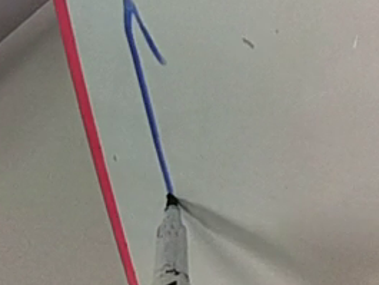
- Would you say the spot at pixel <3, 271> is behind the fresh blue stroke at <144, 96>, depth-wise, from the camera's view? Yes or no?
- Yes
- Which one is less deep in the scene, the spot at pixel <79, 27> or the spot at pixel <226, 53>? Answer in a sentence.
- The spot at pixel <226, 53> is closer.
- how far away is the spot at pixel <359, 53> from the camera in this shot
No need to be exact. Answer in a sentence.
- The spot at pixel <359, 53> sits about 9 cm away.
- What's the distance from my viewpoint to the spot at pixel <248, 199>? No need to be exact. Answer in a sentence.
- I'd estimate 13 cm.
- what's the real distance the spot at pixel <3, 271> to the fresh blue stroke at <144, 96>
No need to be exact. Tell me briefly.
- 26 cm or so.
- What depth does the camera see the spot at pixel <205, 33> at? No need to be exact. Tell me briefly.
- Roughly 11 cm from the viewpoint.
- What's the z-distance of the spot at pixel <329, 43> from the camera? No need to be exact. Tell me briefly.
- Around 9 cm.
